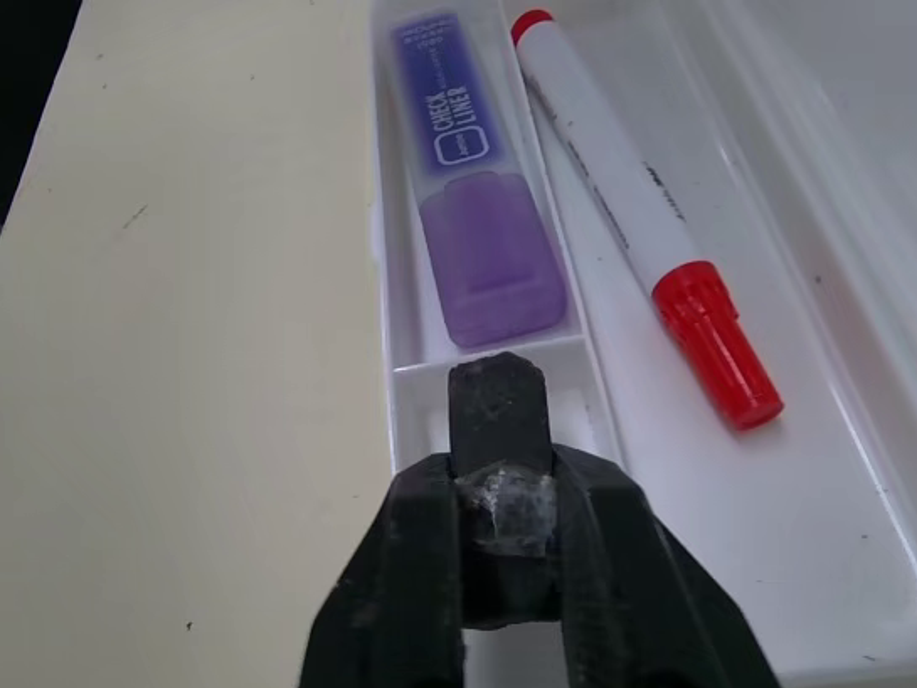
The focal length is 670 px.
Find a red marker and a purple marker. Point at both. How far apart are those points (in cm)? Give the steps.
Red marker: pixel (630, 202), depth ≈ 14.5 cm
Purple marker: pixel (478, 187), depth ≈ 15.0 cm
Gap across the image ≈ 3.3 cm
Depth gap = 15.0 - 14.5 = 0.5 cm
Total distance = sqrt(gap across the image^2 + depth gap^2) = sqrt(3.3^2 + 0.5^2) = 3.3 cm
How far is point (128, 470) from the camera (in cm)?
15.0
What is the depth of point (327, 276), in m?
0.165
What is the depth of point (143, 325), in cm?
17.1
